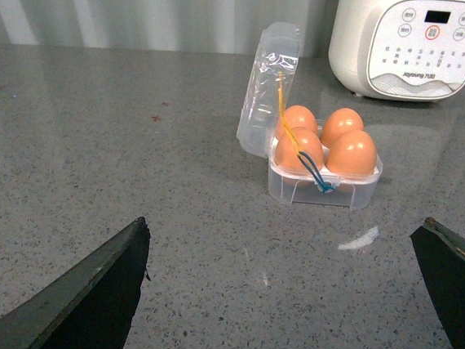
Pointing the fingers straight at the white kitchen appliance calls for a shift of 20cm to the right and 1cm up.
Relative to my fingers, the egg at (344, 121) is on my right.
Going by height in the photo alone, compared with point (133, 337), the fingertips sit higher.
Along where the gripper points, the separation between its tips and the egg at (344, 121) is 20cm.
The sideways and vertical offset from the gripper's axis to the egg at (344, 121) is 8cm to the right and 5cm down.
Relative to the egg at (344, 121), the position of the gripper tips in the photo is lower.
